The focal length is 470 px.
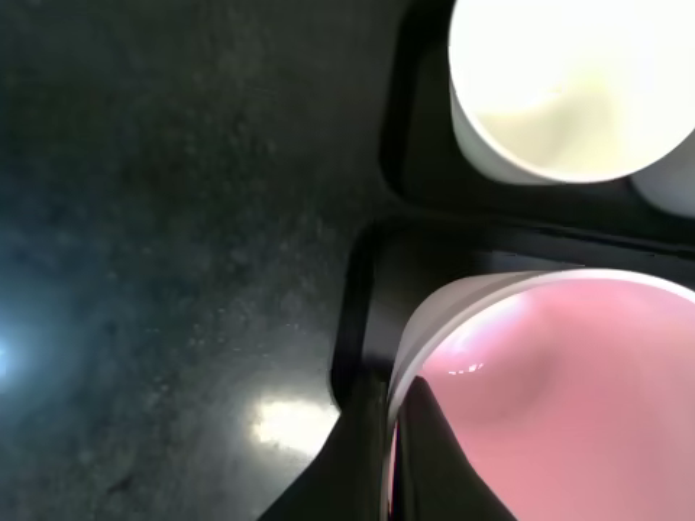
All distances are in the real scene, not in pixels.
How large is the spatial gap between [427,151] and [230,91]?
0.337ft

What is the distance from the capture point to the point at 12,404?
241 millimetres

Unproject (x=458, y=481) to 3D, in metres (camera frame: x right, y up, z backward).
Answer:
(0.015, -0.030, -0.063)

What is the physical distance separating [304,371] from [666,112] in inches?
7.11

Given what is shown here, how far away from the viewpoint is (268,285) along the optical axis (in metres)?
0.232

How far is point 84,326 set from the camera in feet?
0.784

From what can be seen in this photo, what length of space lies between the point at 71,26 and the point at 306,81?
125mm

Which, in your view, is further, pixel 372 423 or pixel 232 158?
pixel 232 158

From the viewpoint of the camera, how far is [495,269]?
0.222m

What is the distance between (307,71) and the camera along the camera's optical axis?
0.233 metres

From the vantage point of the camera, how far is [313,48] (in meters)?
0.232

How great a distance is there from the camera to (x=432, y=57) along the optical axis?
0.229 m

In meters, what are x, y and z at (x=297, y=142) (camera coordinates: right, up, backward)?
(-0.024, 0.058, -0.233)

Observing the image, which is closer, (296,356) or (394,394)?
(394,394)

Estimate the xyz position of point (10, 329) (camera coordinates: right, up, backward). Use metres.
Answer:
(-0.170, -0.035, -0.242)

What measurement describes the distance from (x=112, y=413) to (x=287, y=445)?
3.53 inches

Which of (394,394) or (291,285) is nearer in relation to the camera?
(394,394)

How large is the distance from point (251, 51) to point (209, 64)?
0.073 ft

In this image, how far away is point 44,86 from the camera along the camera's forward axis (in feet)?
0.798

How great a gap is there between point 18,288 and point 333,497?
0.801 feet

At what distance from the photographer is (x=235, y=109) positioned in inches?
9.30
